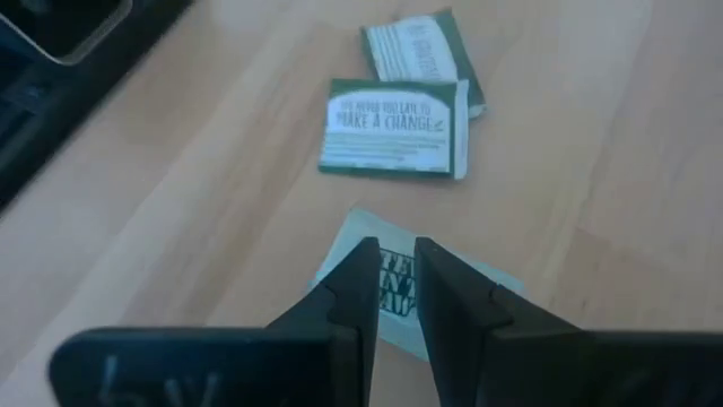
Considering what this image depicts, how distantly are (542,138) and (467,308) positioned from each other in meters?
0.090

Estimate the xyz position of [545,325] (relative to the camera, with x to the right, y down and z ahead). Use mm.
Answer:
(30, 20, 60)

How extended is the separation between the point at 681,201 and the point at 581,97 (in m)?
0.049

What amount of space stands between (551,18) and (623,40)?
2.9 centimetres

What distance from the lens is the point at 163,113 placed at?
0.478 ft

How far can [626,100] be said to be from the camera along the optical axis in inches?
5.41

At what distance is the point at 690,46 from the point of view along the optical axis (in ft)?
0.475

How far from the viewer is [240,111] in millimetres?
144

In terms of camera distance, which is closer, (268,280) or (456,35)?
(268,280)

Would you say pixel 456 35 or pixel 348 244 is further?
pixel 456 35

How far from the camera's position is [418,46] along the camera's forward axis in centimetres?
14.5

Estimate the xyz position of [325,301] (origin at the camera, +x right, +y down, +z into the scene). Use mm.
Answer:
(-7, 18, 69)

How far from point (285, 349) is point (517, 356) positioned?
36 millimetres

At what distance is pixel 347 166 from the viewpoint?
131 millimetres

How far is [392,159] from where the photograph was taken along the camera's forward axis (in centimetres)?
13.0

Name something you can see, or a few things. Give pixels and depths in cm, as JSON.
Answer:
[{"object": "lone sachet", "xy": [390, 286], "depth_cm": 11.5}]

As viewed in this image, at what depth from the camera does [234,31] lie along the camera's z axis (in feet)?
0.526

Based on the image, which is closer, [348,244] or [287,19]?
[348,244]
